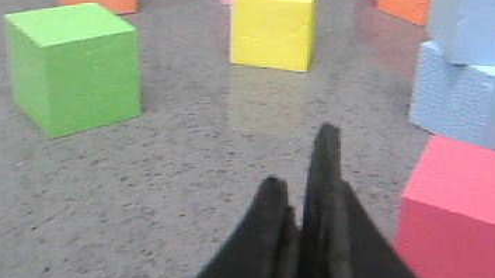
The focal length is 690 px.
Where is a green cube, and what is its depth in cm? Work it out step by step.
Pixel: (73, 54)
Edges: (12, 76), (138, 63)
Apparent span = √((138 - 12)² + (76 - 63)²) = 127 px
Actual span ≈ 8.2 cm
Distance = focal length · actual span / apparent span = 690 · 8.2 / 127 = 44.6 cm
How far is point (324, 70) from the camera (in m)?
0.56
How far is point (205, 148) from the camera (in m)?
0.43
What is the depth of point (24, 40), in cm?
41.8
